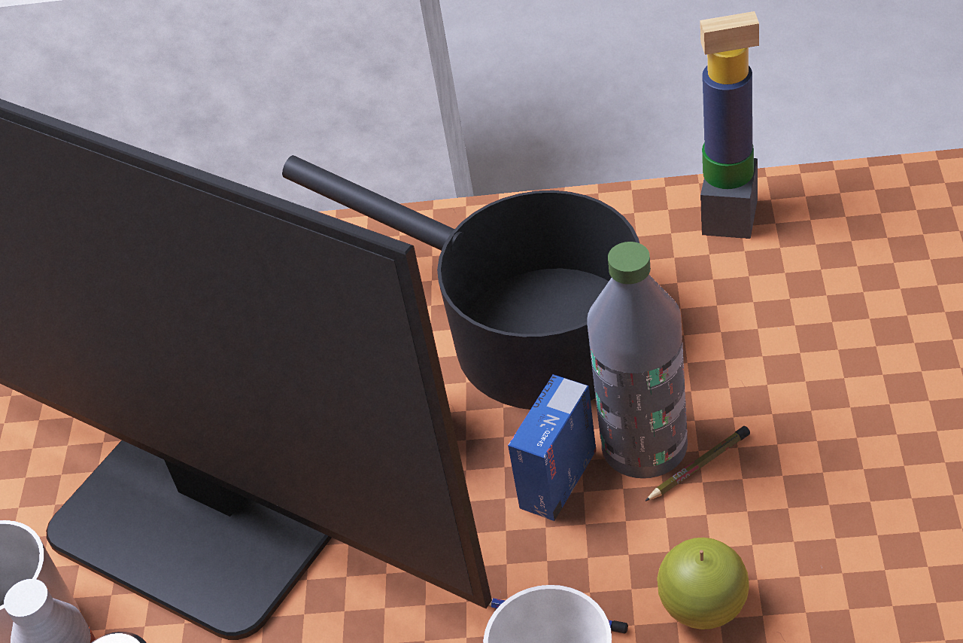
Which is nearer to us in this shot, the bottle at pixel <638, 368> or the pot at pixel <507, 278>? the bottle
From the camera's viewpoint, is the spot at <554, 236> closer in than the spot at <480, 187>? yes
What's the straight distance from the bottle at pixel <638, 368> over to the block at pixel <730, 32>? 0.31 meters
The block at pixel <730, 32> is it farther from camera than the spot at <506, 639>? yes
